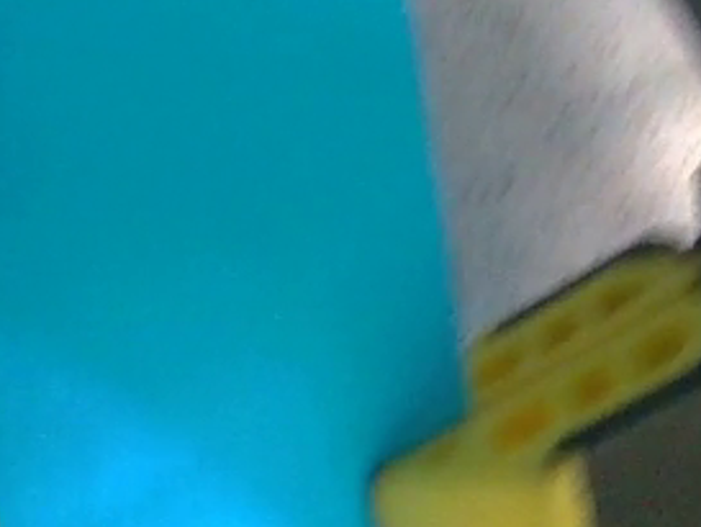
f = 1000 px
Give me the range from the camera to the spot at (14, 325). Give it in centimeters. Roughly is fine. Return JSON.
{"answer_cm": 14}
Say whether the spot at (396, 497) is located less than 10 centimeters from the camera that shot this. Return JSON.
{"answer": false}
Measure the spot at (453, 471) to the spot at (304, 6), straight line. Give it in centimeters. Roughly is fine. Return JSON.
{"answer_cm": 7}
